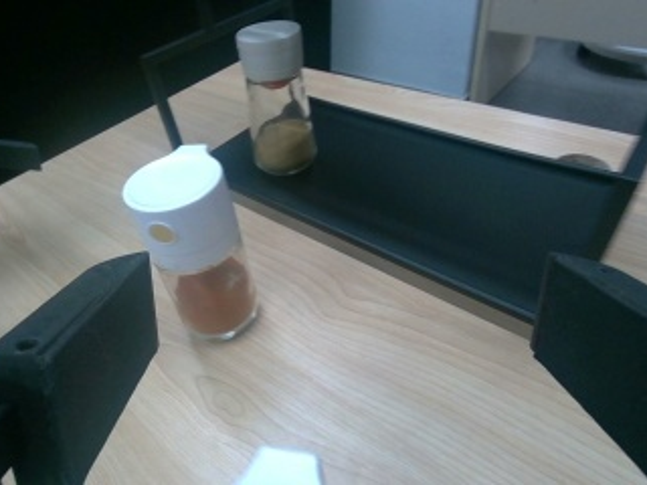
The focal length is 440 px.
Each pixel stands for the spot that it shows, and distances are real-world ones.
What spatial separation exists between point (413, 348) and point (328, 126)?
1.081 ft

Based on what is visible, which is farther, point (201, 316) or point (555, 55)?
point (555, 55)

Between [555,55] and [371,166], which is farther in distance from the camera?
[555,55]

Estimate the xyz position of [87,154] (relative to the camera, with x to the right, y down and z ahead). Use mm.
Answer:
(-326, -122, 594)

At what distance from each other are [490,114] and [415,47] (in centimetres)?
138.9

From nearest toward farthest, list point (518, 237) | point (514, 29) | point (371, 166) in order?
point (518, 237)
point (371, 166)
point (514, 29)

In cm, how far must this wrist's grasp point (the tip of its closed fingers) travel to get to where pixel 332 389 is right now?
20.2

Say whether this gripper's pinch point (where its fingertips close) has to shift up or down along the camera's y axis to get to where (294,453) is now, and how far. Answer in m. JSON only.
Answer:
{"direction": "down", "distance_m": 0.121}

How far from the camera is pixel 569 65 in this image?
215.3 cm

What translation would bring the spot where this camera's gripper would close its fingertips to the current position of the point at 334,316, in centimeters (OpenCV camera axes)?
(0.4, 5.0, 22.7)

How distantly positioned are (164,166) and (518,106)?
1962 mm

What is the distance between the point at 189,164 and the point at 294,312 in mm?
140

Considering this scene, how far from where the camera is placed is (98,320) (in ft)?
0.23

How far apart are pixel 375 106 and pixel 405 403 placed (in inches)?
17.09

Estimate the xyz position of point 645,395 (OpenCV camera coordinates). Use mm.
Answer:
(52, 25, 72)

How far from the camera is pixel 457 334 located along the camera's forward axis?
314 mm

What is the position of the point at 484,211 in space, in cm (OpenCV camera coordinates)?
(14.3, -2.8, 39.8)

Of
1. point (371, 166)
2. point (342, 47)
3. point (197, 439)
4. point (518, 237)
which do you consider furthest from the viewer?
point (342, 47)

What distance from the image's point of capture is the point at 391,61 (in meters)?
1.88

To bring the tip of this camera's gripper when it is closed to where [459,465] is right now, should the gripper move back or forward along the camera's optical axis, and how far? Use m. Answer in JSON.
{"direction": "forward", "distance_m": 0.136}

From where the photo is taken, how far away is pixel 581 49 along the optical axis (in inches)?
89.59

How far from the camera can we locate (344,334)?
0.33 m

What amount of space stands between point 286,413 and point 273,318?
8.1cm

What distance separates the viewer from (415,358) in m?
0.30

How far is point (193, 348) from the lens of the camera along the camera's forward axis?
33.4 centimetres

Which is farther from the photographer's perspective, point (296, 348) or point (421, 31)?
point (421, 31)

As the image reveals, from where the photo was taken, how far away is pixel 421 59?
1797 millimetres
